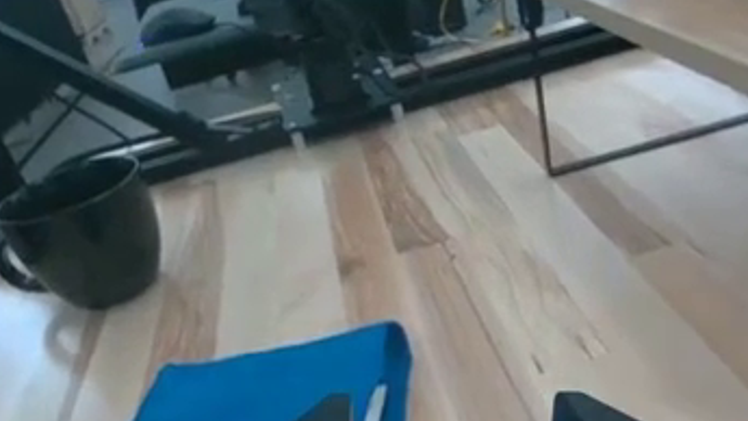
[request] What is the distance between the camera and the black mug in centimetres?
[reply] 48.2
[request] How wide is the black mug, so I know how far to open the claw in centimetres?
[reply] 10.5
